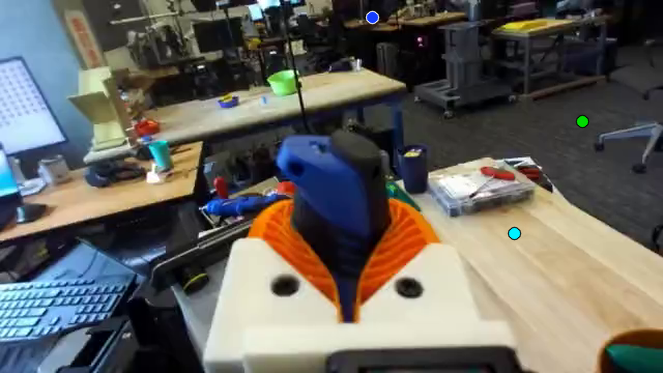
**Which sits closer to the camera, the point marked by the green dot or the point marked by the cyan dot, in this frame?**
the point marked by the cyan dot

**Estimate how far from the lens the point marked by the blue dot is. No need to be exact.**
~16 ft

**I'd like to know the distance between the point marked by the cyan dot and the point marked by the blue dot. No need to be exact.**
~15 ft

